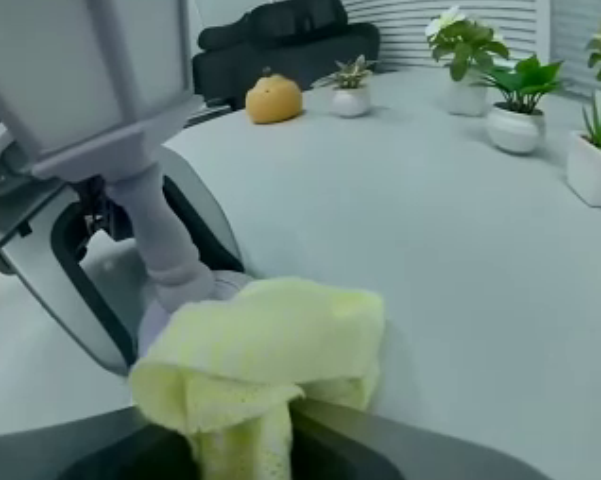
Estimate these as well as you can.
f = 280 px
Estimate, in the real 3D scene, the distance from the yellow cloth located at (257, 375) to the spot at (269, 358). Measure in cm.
0.6 cm
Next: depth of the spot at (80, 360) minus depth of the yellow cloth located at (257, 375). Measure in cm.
4.7 cm
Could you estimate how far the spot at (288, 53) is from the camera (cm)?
89.9 cm
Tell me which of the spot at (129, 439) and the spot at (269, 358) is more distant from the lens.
the spot at (269, 358)
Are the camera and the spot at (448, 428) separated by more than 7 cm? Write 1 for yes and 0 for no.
1
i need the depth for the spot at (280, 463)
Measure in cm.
7.4 cm
